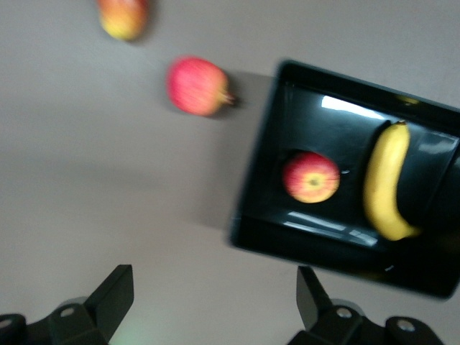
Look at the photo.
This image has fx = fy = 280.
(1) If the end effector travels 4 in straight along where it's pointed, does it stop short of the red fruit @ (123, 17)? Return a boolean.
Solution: true
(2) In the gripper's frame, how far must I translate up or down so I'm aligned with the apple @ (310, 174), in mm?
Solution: The gripper's vertical error to the apple @ (310, 174), expressed in its own frame, is 45 mm up.
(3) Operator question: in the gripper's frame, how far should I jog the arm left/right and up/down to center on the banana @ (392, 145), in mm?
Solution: To line the gripper up with the banana @ (392, 145) in its own frame, it should move 238 mm to the right and 85 mm up.
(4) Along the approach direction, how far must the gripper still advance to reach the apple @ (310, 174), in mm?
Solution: About 214 mm along the axis.
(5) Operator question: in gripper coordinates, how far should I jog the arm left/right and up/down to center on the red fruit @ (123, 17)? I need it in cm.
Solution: Go 13 cm to the left and 25 cm up.
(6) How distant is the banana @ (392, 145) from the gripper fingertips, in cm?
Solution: My estimate: 35 cm.
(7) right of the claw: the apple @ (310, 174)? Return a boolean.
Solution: true
